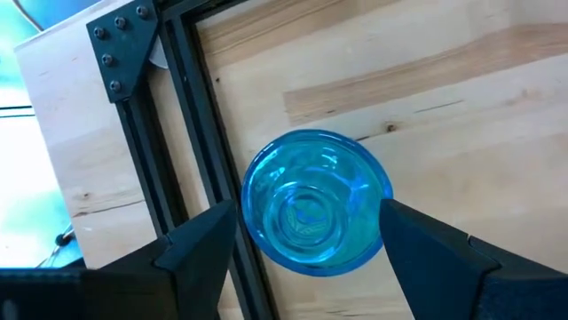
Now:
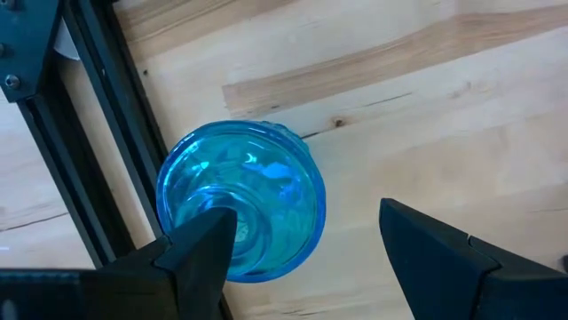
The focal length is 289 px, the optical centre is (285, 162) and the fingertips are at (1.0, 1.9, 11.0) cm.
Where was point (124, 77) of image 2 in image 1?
[201, 84]
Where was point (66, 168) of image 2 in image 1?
[147, 162]
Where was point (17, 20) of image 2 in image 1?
[125, 37]
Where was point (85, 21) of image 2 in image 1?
[176, 38]
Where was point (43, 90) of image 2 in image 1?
[136, 93]
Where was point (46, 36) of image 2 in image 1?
[144, 50]
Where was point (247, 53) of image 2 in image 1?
[307, 64]
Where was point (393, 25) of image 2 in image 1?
[446, 37]
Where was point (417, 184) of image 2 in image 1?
[469, 191]
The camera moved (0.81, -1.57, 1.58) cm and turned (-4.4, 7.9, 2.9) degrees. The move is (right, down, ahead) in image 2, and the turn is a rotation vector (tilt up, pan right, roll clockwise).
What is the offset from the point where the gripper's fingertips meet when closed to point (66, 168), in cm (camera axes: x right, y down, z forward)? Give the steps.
Same point in image 1: (147, 162)
Lens distortion: small, but the point shifts too little to triangulate reliably
Depth ≈ 19.4 cm
Right of the camera ≈ -15.0 cm
Down from the camera ≈ 0.4 cm
Offset = (right, down, depth) − fingertips = (-15.0, 0.4, 19.4) − (1.0, 1.9, 11.0) = (-16.0, -1.5, 8.4) cm
Between the fingers? no
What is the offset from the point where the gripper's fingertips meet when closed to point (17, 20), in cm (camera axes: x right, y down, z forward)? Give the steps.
Same point in image 1: (125, 37)
Lens distortion: small
Without the rotation = (125, 37) rotated by (4.4, -7.9, -2.9) degrees = (53, 6)
Disparity in x = 53 − 17 = 36 px
Pixels from centre = 53 − 285 = -232 px
Depth = (focal length × move right − pixels from centre × move ahead) / disparity = (289 × 0.81 − (-232) × 1.58) / 36 = (234.09 − (-366.56)) / 36 = 600.65 / 36 = 16.7 cm
Right of the camera ≈ -15.7 cm
Down from the camera ≈ -8.3 cm
Offset = (right, down, depth) − fingertips = (-15.7, -8.3, 16.7) − (1.0, 1.9, 11.0) = (-16.7, -10.2, 5.7) cm
Between the fingers? no
